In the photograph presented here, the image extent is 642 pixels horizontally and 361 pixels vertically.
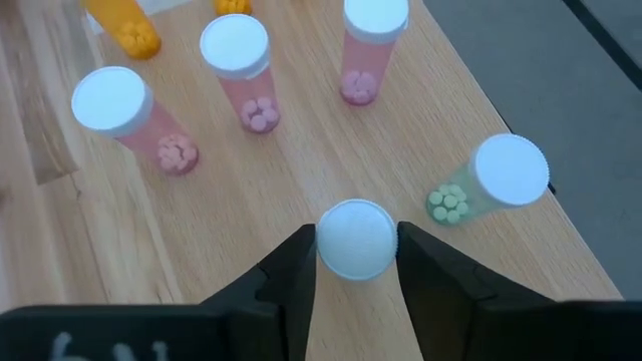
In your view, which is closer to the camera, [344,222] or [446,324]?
[446,324]

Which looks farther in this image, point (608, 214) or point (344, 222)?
point (608, 214)

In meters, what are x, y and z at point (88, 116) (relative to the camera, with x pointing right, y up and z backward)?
(-0.084, 0.023, -0.115)

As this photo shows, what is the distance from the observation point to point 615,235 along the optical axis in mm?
1156

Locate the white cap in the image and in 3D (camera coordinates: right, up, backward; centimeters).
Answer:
(353,239), at (0.9, -1.8, -10.4)

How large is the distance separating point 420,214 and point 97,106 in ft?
0.49

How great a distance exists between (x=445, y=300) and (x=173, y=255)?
0.451 feet

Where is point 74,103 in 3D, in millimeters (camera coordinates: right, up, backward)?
(-90, 28, -116)

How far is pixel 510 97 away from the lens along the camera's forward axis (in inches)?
50.42

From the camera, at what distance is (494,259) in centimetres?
16.4

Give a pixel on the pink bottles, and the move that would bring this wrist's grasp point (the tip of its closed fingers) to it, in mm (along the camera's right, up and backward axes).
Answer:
(236, 74), offset (-45, 59, -15)

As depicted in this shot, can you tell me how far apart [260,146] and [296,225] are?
0.157 ft

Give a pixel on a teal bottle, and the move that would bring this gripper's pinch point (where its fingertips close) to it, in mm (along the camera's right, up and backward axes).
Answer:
(489,183), offset (46, 18, -2)

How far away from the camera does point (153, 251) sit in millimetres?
305

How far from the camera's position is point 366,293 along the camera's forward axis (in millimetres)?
158

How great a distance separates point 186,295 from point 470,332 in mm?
137

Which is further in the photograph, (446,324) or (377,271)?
(377,271)

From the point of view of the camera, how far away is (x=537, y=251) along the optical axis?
166 millimetres

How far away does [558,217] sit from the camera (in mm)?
170

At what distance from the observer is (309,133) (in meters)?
0.18
